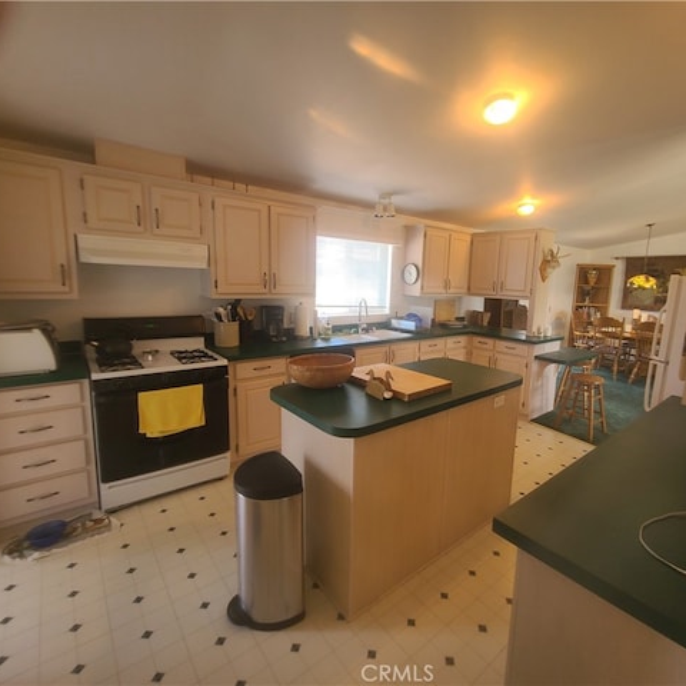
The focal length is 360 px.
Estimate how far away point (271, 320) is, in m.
3.340
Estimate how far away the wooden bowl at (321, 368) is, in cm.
185.0
